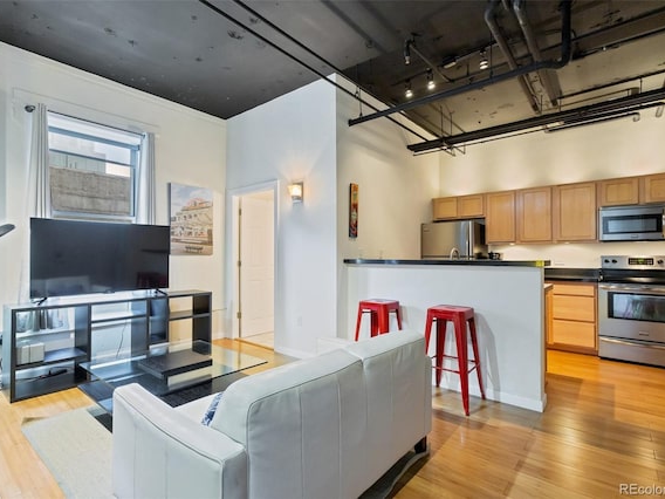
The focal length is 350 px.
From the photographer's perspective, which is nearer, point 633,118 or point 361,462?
point 361,462

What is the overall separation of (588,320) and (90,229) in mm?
5919

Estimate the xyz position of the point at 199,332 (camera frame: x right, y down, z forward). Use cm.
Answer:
(-172, 106, 447)

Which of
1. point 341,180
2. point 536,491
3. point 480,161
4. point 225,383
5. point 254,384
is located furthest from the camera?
point 480,161

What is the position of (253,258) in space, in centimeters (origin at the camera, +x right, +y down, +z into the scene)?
(-125, 14, 547)

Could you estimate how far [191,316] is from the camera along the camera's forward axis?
424cm

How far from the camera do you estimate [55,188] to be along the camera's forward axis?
364cm

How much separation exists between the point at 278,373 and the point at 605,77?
4922 millimetres

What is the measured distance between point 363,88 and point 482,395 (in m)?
3.20

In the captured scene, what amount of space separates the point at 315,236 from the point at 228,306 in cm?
196

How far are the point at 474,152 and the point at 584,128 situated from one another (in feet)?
5.02

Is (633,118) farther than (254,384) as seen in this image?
Yes

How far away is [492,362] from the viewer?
3.17m

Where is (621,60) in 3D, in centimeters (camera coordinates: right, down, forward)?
(296, -195, 372)

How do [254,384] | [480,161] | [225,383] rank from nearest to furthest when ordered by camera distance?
1. [254,384]
2. [225,383]
3. [480,161]

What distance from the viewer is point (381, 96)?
4.65 m

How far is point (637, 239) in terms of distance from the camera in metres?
4.63

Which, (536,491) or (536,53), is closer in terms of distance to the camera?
(536,491)

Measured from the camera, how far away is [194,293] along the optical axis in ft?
14.0

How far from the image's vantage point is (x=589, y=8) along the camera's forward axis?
2944 millimetres

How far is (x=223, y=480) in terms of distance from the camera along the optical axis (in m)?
1.01

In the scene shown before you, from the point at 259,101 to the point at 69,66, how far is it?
2.14 m

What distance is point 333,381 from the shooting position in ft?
4.77
